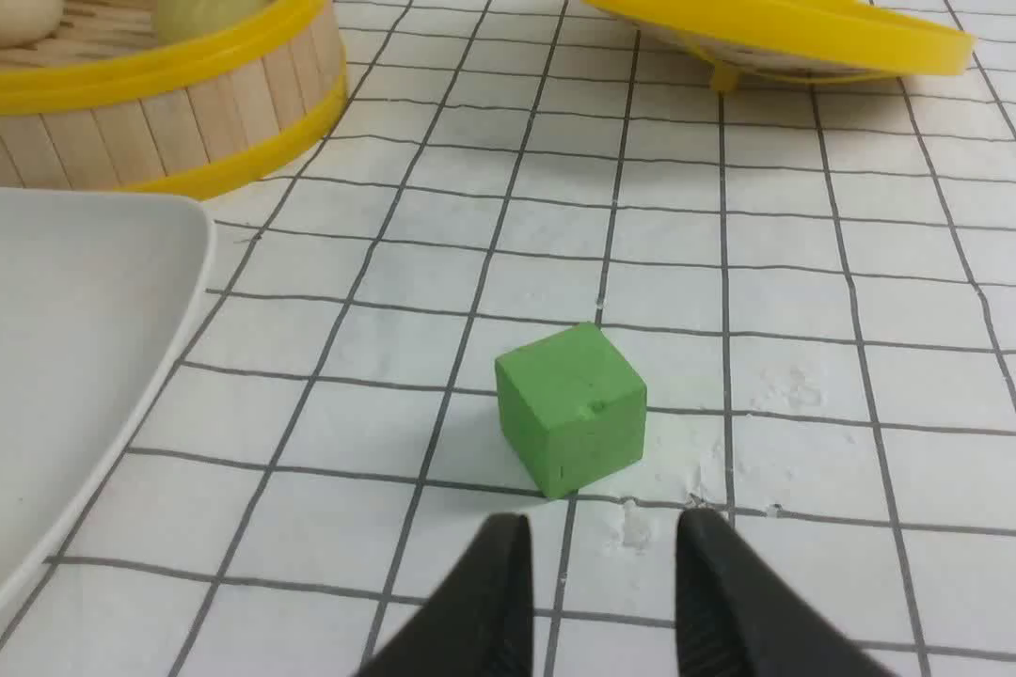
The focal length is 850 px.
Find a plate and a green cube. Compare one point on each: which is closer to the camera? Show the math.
Plate: at (42, 330), depth: about 30.6 cm
Green cube: at (573, 406), depth: about 24.2 cm
Comparison: 24.2 < 30.6
Closer: green cube
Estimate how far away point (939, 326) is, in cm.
31.8
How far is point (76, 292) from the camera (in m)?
0.32
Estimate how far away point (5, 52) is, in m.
0.42
